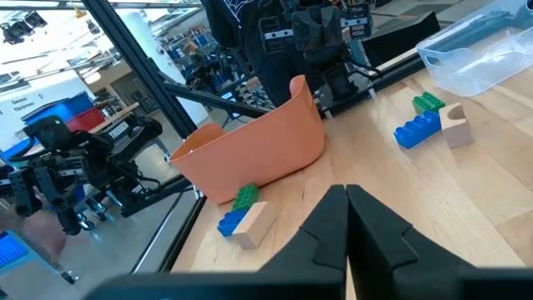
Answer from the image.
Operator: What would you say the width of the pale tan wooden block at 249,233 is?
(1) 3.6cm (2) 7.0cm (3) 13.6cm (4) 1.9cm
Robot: 1
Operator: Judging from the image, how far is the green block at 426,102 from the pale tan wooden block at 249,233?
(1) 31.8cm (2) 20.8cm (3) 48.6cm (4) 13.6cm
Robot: 1
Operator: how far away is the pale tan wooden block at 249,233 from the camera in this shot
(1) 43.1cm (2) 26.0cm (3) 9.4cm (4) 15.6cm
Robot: 1
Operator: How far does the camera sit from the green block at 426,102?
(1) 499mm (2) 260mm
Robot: 1
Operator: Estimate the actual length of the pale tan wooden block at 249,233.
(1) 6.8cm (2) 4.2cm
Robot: 1
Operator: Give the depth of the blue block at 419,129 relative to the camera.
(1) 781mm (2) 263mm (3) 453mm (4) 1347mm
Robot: 3
